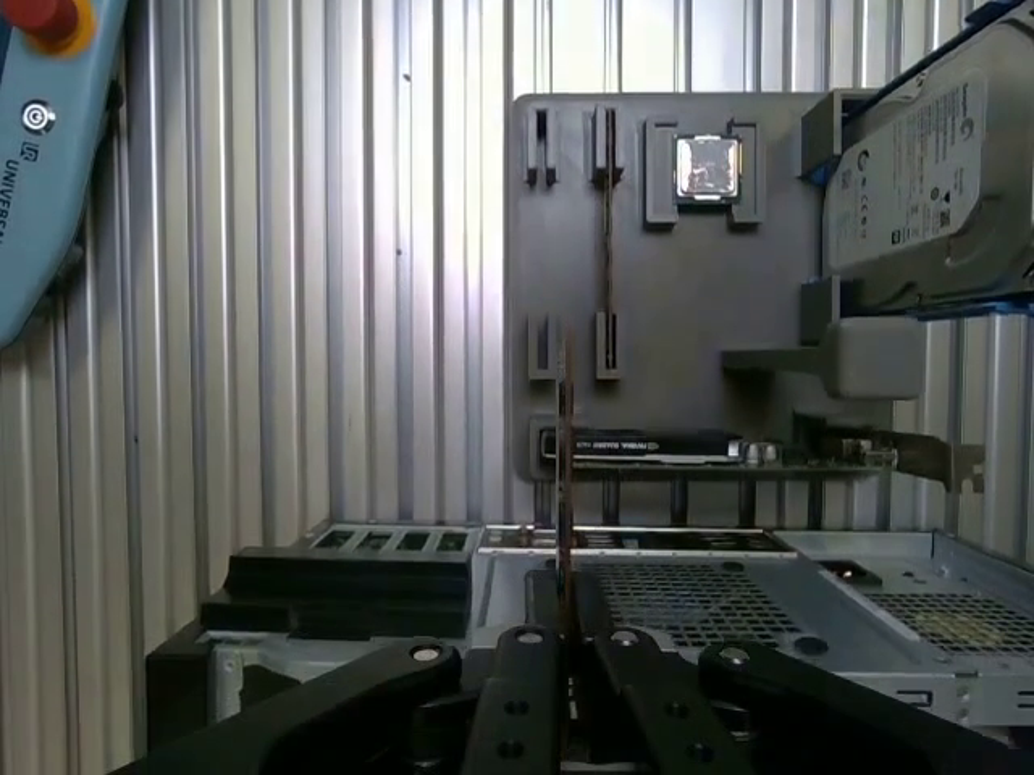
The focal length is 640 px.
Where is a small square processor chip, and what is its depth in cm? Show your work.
Pixel: (710, 167)
Edge pixels: (708, 134), (708, 202)
Apparent size = 202 - 134 = 68 px
True size ≈ 3.6 cm
Distance = focal length * true size / apparent size = 640 * 3.6 / 68 = 33.9 cm
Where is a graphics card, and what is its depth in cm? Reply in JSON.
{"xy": [679, 448], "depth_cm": 28.5}
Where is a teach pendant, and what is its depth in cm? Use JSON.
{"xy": [49, 146], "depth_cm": 32.0}
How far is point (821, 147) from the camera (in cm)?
32.2
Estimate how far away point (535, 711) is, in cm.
9.1
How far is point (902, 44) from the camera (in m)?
0.353
